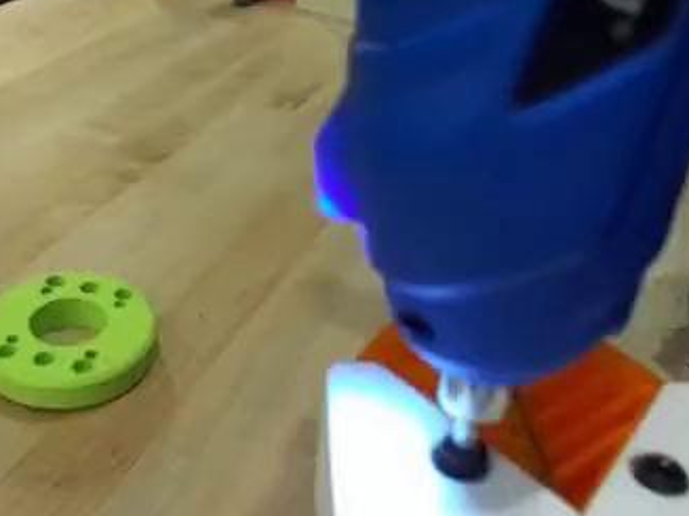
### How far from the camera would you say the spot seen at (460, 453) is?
Roughly 98mm.

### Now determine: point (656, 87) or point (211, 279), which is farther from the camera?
Point (211, 279), it's more distant.

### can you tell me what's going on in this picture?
a blue powered tool is pointing down at a dark spot on a white piece with an orange part beside it, and a green ring with holes sits nearby on a wooden surface.

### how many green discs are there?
just one

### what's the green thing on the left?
a round disc with holes in it

